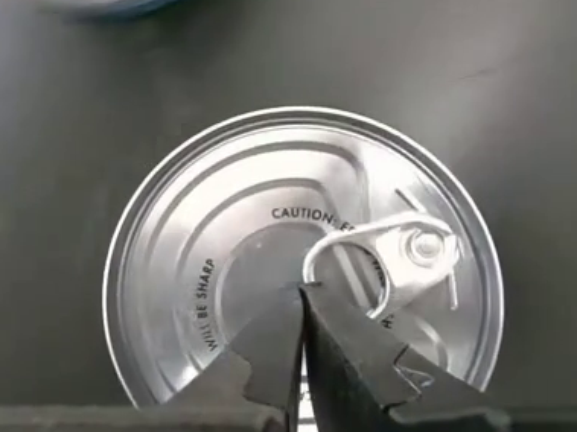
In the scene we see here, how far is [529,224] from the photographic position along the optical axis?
0.133 metres

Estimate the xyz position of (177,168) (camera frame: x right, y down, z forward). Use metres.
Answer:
(-0.028, -0.012, 0.123)

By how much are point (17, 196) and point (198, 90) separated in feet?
0.203

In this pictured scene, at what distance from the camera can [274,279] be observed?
0.365 feet

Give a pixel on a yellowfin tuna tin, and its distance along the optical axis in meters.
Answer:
(300,266), 0.111 meters

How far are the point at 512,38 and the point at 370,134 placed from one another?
0.048m

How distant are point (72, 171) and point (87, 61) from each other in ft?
0.103

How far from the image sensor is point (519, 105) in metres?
0.131

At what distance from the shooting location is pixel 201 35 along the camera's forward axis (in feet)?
0.440

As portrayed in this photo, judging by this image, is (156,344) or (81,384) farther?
(81,384)

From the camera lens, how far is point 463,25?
0.429ft

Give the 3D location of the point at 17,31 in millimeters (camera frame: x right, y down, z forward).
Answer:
(-78, -53, 136)

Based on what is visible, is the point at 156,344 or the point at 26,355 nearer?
the point at 156,344

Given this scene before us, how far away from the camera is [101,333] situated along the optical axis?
0.140 metres

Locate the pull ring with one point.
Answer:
(353, 251)

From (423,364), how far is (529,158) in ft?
0.276

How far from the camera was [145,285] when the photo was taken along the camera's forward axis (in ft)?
0.384

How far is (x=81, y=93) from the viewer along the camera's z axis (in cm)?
13.6
